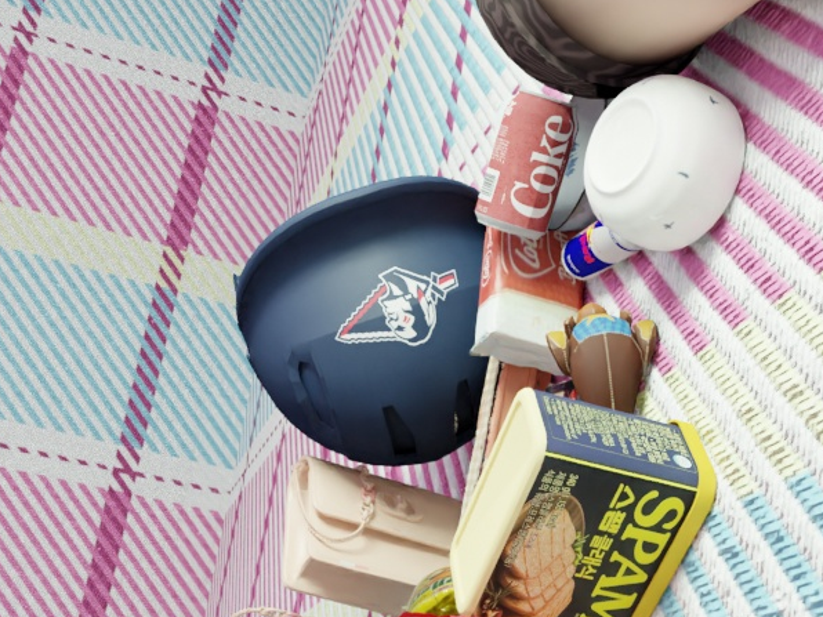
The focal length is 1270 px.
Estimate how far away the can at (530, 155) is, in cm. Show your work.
Edges: (546, 96), (506, 232)
Physical span ≈ 10.1 cm
Apparent span = √((546 - 506)² + (232 - 96)²) = 142 px
Distance = focal length · physical span / apparent span = 1270 · 10.1 / 142 = 90.3 cm
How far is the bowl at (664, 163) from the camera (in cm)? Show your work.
Edges: (664, 75), (664, 252)
Physical span ≈ 10.7 cm
Apparent span = 252 - 75 = 177 px
Distance = focal length · physical span / apparent span = 1270 · 10.7 / 177 = 76.8 cm
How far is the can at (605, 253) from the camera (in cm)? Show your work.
Edges: (562, 265), (640, 249)
Physical span ≈ 5.5 cm
Apparent span = √((640 - 562)² + (265 - 249)²) = 80 px
Distance = focal length · physical span / apparent span = 1270 · 5.5 / 80 = 87.3 cm
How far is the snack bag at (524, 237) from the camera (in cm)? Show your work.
Edges: (531, 93), (524, 368)
Physical span ≈ 21.0 cm
Apparent span = √((531 - 524)² + (368 - 93)²) = 275 px
Distance = focal length · physical span / apparent span = 1270 · 21.0 / 275 = 97.0 cm
